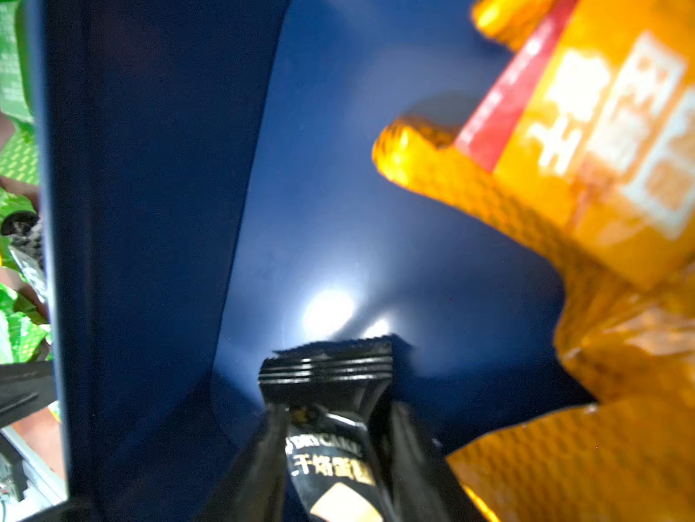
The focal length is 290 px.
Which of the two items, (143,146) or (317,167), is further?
(317,167)

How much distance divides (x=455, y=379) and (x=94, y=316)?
3.84 inches

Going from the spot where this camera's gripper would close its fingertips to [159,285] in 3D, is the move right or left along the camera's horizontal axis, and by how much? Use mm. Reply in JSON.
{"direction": "left", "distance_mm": 53}

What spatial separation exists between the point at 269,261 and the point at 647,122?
9.8 centimetres

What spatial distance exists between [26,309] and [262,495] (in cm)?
25.5

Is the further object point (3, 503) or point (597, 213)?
point (3, 503)

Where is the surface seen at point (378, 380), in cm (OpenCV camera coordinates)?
(0.9, 3.3, 8.7)

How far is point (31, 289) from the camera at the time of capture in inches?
7.95

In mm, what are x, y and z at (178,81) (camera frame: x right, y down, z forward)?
(-37, -37, 64)

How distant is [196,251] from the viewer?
92 mm

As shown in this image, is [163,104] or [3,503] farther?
[3,503]

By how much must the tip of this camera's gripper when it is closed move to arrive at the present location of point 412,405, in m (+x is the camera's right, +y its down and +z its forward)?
(0.022, -0.005, 0.002)

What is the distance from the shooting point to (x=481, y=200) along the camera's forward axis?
68mm

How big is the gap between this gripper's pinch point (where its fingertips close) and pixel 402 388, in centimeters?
2.1

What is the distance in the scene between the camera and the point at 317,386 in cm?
9.0

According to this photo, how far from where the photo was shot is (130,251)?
7.0 centimetres

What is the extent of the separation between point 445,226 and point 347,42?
0.173 ft

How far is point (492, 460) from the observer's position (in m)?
0.077

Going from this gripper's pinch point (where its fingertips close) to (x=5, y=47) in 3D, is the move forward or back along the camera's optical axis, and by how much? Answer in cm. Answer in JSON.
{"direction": "forward", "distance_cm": 1.9}

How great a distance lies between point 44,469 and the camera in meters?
0.295

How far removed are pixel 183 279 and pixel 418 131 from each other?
0.080m

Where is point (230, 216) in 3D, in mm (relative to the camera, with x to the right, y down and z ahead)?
(-40, -14, 100)

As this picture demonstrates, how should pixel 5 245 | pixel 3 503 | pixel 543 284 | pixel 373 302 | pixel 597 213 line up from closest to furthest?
pixel 597 213
pixel 543 284
pixel 373 302
pixel 5 245
pixel 3 503

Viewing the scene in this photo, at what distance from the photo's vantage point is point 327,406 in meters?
0.086

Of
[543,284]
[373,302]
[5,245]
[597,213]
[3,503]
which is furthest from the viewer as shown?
[3,503]

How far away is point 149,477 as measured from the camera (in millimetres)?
115

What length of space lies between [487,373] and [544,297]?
26 millimetres
